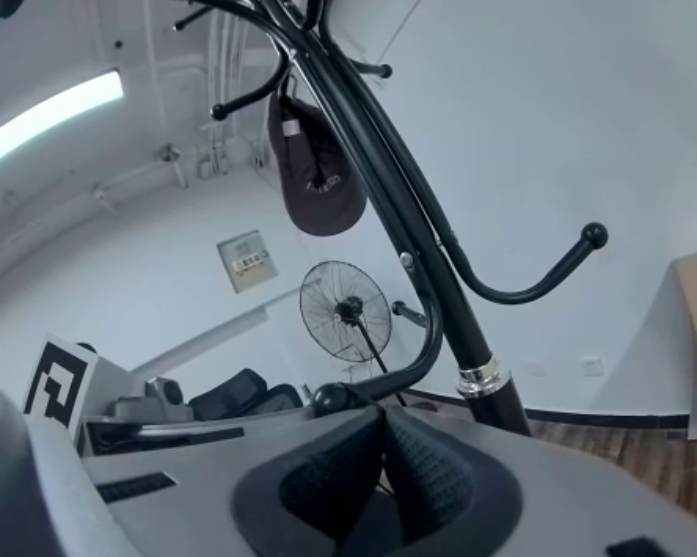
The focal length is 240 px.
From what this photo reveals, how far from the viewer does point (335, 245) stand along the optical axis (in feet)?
7.561

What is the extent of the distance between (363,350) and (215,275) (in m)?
1.737

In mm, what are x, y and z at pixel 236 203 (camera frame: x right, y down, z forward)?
(-1356, -902, 2723)

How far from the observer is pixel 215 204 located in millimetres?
2624

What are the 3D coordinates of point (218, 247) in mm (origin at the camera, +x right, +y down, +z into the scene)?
(-1434, -351, 2512)

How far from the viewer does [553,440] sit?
79.5cm

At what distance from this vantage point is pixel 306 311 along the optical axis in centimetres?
194.7

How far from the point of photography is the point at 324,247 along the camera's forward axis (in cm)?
251.5

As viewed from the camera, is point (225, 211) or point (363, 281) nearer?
point (363, 281)

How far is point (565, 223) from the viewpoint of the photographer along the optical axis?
660mm

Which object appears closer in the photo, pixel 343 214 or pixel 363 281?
pixel 343 214

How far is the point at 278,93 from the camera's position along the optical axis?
1.280 ft

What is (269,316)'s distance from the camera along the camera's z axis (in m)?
2.546

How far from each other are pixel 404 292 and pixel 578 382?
1.210m

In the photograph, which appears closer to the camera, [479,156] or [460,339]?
[460,339]

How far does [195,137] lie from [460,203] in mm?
2633

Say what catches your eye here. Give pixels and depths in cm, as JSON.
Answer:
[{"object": "low hook", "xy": [333, 399], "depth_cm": 10.8}]

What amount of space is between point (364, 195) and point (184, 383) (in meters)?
2.628
